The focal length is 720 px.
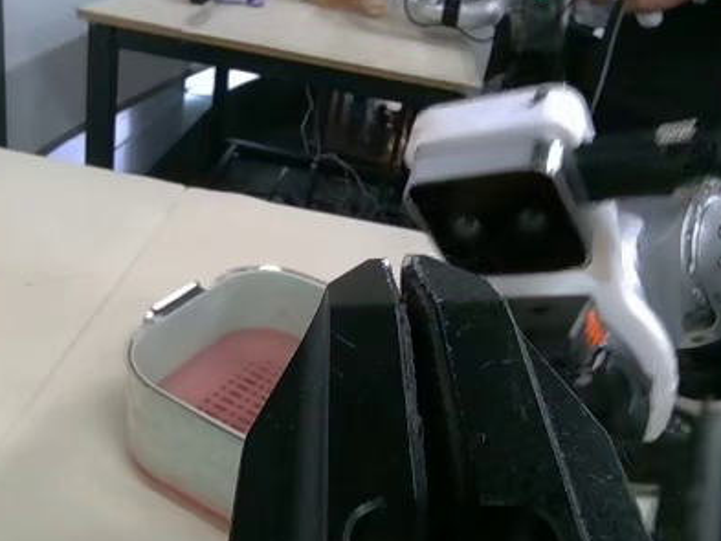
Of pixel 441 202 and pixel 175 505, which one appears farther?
pixel 175 505

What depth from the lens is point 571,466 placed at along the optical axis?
0.208 feet

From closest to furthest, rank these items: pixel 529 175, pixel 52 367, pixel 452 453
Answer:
1. pixel 452 453
2. pixel 529 175
3. pixel 52 367

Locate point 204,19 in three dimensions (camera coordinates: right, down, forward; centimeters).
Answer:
(-28.1, -45.6, 127.9)

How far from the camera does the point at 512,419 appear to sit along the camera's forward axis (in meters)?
0.065

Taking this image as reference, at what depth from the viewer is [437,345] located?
2.83 inches

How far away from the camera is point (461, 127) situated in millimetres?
179

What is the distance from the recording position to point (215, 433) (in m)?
0.348

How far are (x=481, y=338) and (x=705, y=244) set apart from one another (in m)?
0.250

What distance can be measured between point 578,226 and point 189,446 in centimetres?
24.9

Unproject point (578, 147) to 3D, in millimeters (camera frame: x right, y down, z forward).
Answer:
(52, -29, 172)

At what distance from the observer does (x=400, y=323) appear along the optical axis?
0.076 metres

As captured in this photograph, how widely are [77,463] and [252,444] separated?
0.369 m

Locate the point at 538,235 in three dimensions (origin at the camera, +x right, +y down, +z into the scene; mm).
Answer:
(45, -9, 185)

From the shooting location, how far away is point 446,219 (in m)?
0.189

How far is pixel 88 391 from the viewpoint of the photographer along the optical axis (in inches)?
17.47

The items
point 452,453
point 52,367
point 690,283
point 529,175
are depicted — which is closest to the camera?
point 452,453

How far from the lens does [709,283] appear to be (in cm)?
29.7

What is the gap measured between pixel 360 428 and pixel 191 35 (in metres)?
1.233

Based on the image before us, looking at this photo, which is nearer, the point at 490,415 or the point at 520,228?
the point at 490,415

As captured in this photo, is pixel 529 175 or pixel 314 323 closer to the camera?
pixel 314 323

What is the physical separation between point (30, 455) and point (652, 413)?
335 mm

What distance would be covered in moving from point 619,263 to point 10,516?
0.321 m
